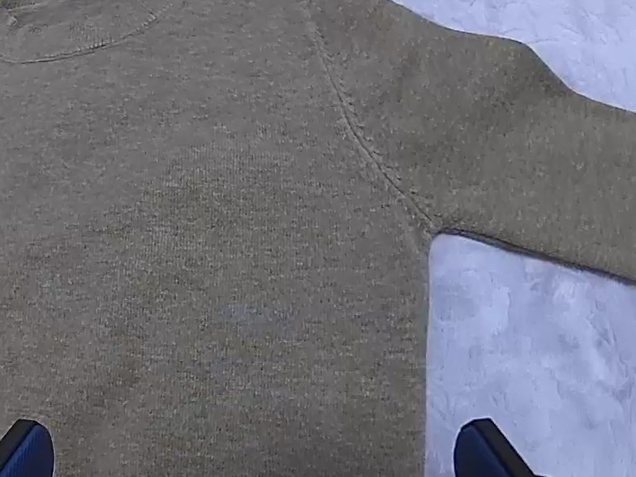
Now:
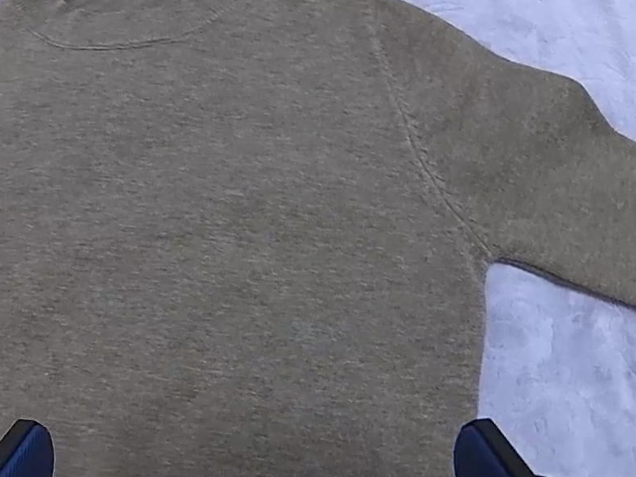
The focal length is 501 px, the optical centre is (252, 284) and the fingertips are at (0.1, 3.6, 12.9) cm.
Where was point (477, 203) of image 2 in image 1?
[419, 174]
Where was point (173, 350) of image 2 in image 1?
[114, 338]
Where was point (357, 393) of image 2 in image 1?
[294, 371]
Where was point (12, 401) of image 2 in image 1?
out of view
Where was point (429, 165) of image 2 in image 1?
[366, 141]
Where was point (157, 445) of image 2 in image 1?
[103, 429]
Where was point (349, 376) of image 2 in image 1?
[285, 355]
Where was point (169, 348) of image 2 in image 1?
[111, 336]
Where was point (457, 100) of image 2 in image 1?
[394, 74]
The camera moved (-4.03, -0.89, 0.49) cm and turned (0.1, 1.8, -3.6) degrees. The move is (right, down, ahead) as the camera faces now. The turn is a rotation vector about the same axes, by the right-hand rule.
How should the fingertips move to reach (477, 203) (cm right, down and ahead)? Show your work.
Match in image 1: (419, 174)
Lens distortion: too large to triangulate
Depth ≈ 26.2 cm
Right of the camera ≈ 12.8 cm
Down from the camera ≈ -4.6 cm
From the fingertips = (right, down, depth) - fingertips = (12.8, -4.6, 26.2) - (0.1, 3.6, 12.9) = (12.7, -8.2, 13.3) cm
If I closed now, would that point be between the fingertips? no
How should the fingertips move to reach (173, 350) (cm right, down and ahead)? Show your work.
Match in image 1: (114, 338)
Lens distortion: small
Without the rotation = (114, 338) rotated by (-0.1, -1.8, 3.6) degrees = (94, 330)
Shift in x = 94 - 173 = -79 px
Pixels from centre = 94 - 252 = -158 px
Depth = (focal length · move right - pixels from centre · move ahead) / shift = (501 · (-4.03) - (-158) · 0.49) / (-79) = (-2019.03 - (-77.42)) / (-79) = -1941.61 / (-79) = 24.6 cm
Right of the camera = (x - centre x) · depth / focal length = (173 - 252) · 24.6 / 501 = -3.9 cm
Down from the camera = (y - centre y) · depth / focal length = (350 - 284) · 24.6 / 501 = 3.2 cm
From the fingertips = (right, down, depth) - fingertips = (-3.9, 3.2, 24.6) - (0.1, 3.6, 12.9) = (-4.0, -0.4, 11.7) cm
If I closed now, would that point be between the fingertips? no
